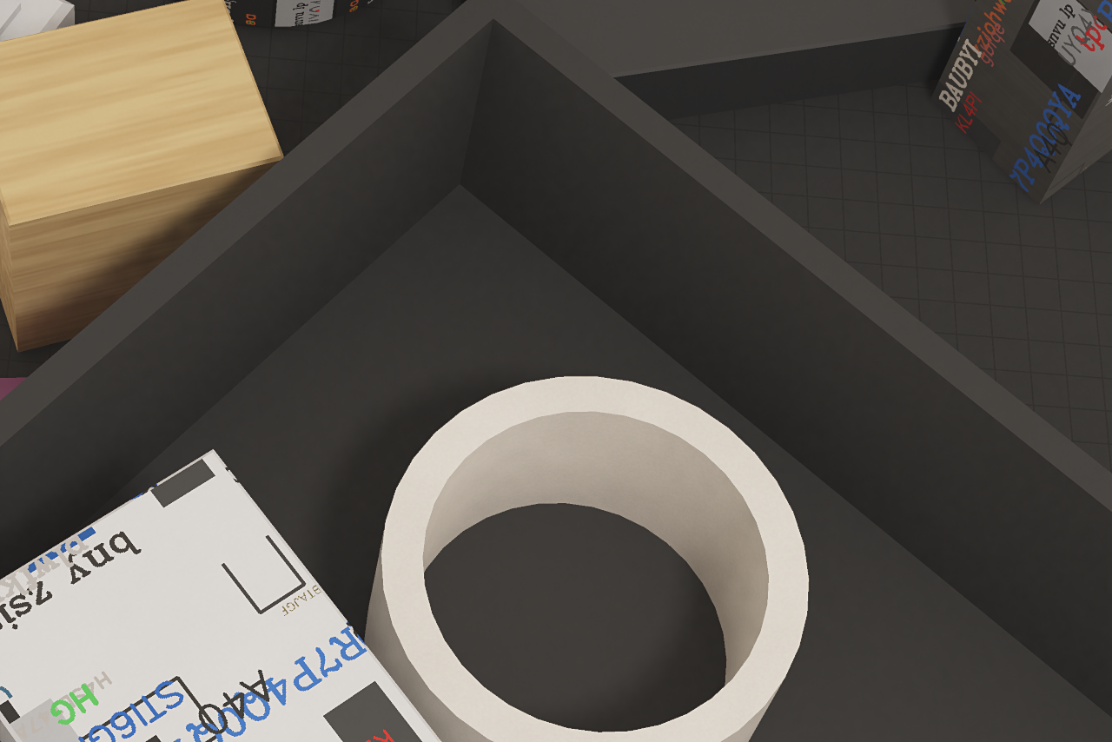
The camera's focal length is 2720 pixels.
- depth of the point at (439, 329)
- Somewhere near 66.8 cm.
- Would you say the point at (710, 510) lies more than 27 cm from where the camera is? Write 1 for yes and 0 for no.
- 1
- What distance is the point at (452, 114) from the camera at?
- Close to 64.7 cm.
